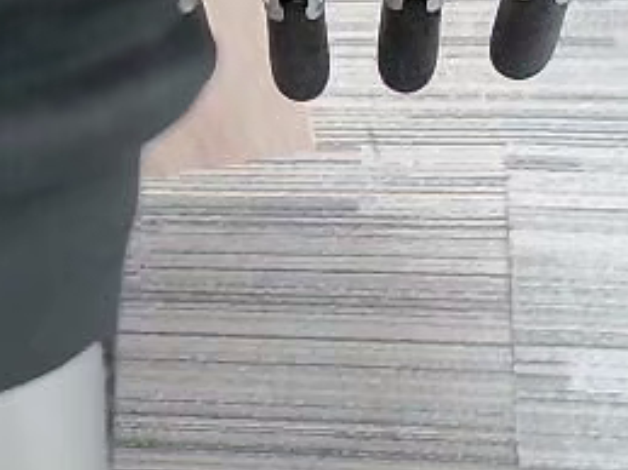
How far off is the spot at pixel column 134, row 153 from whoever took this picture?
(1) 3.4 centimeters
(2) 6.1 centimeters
2
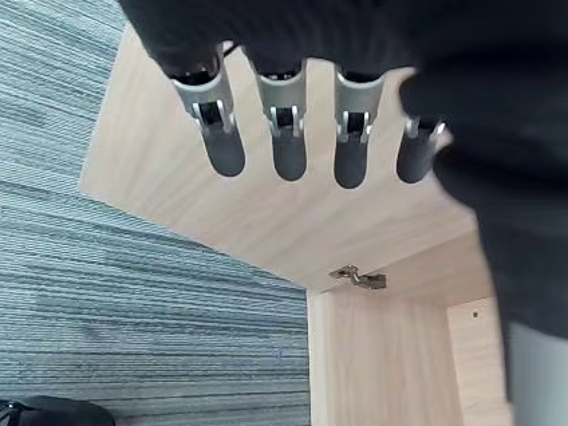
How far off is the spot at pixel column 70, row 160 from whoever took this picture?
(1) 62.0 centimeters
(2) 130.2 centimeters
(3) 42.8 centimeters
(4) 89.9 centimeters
1
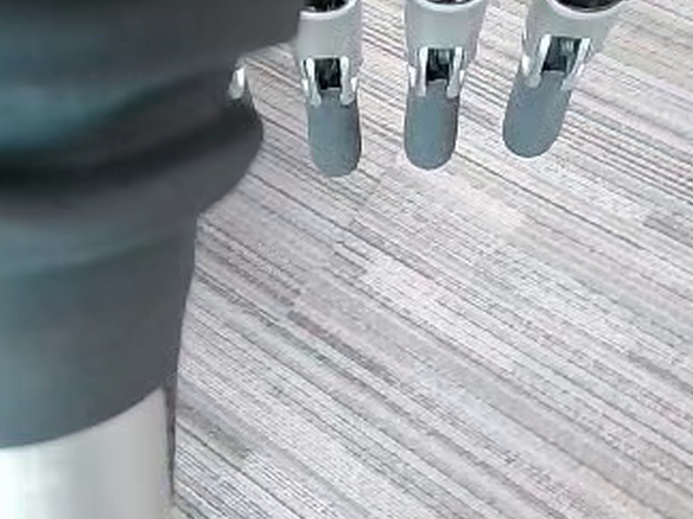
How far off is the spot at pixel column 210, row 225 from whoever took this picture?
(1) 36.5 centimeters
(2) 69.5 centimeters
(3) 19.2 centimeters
2
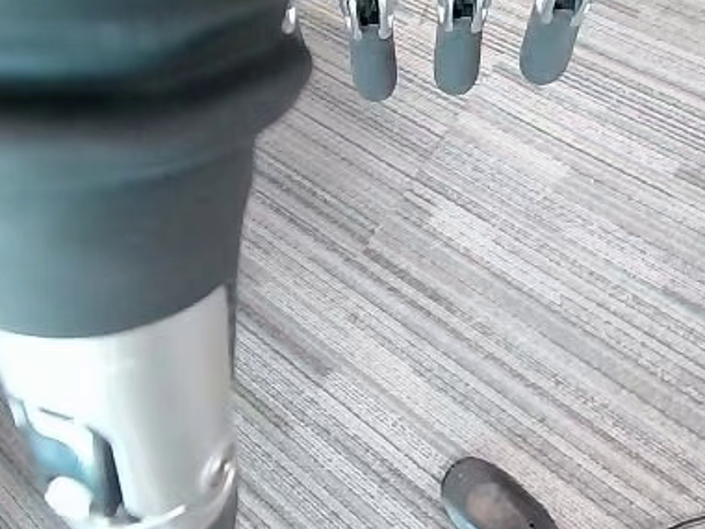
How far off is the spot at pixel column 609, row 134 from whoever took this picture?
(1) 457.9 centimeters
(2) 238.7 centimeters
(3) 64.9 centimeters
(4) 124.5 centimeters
3
